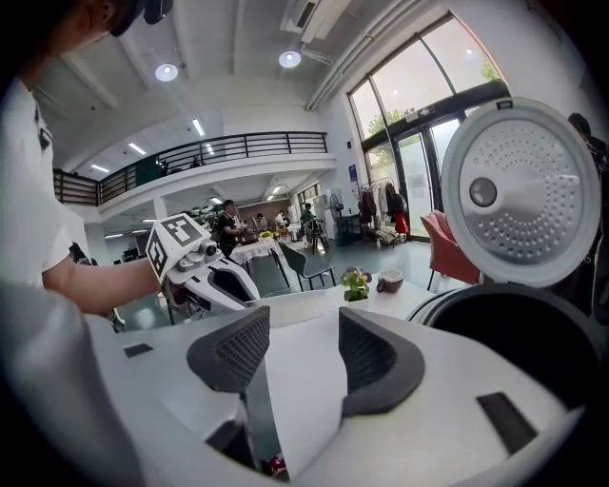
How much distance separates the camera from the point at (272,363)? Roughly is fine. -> The distance between the lens and the point at (272,363) is 0.3 m.
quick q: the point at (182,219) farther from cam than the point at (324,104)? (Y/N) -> N
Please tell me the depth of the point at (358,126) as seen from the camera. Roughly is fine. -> Seen from the camera, the point at (358,126) lies at a depth of 3.3 m.
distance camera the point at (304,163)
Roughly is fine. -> The distance from the camera to the point at (304,163) is 3.9 m.
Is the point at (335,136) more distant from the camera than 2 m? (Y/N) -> Y
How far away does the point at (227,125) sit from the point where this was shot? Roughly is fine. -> The point at (227,125) appears at a camera distance of 3.3 m.
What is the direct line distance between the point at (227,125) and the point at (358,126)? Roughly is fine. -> Taking depth into account, the point at (227,125) and the point at (358,126) are 3.7 m apart.
